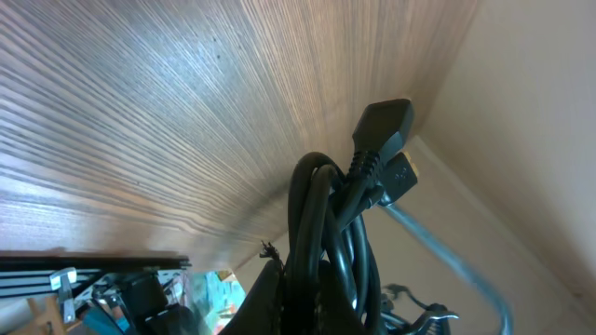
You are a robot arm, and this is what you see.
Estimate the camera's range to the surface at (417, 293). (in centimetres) 90.8 centimetres
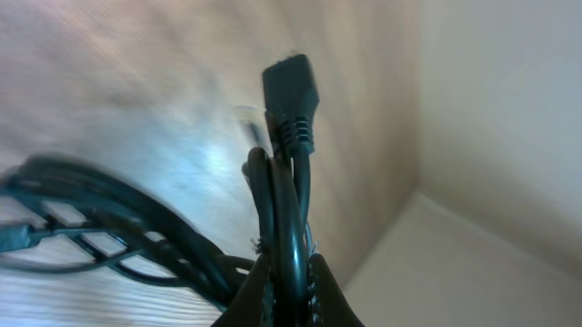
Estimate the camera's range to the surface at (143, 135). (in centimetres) 24.8 centimetres
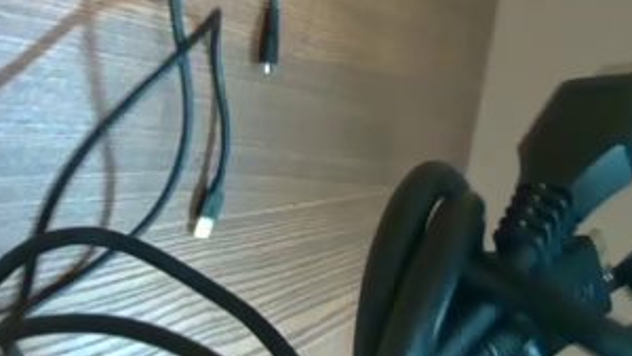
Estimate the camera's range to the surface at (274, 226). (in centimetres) 54.8 centimetres
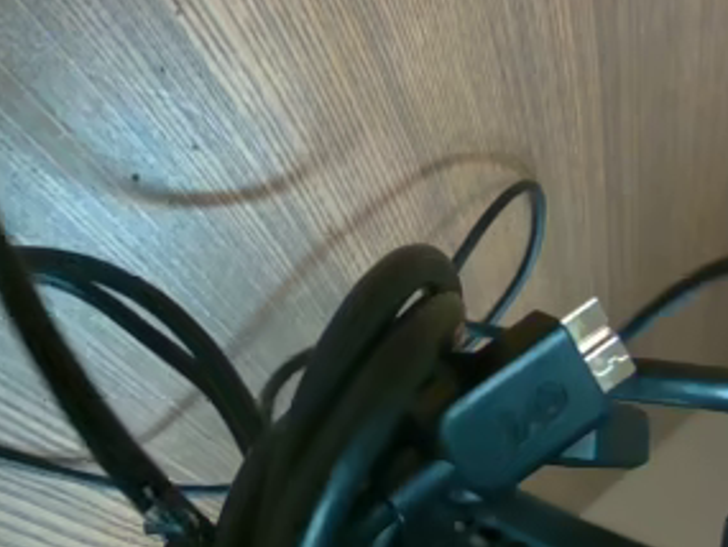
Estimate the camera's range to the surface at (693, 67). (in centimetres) 46.0 centimetres
